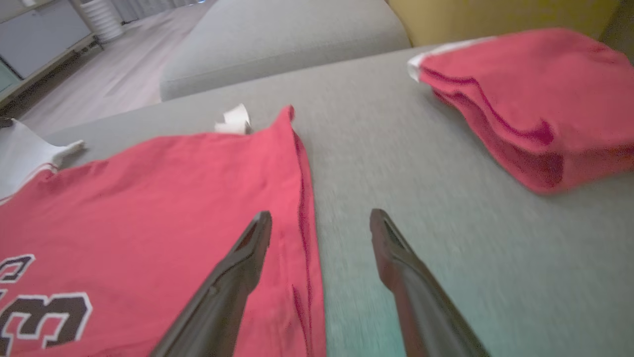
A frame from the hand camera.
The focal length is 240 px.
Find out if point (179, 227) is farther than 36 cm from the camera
no
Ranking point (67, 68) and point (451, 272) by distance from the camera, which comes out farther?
point (67, 68)
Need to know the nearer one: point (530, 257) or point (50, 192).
point (530, 257)
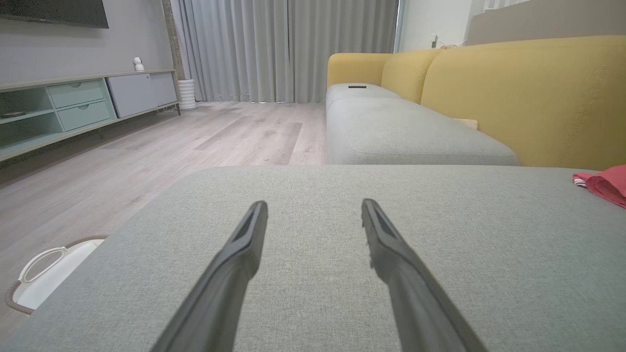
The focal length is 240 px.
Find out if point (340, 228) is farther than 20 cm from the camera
yes
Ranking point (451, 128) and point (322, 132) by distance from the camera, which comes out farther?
point (322, 132)
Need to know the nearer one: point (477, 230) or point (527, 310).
point (527, 310)
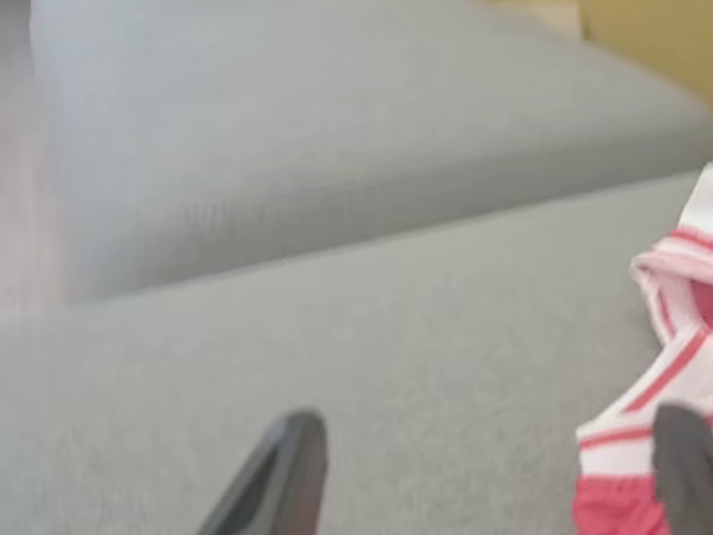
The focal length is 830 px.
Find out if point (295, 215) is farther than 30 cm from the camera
yes
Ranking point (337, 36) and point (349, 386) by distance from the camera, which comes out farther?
point (337, 36)
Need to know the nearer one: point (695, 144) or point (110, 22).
point (695, 144)
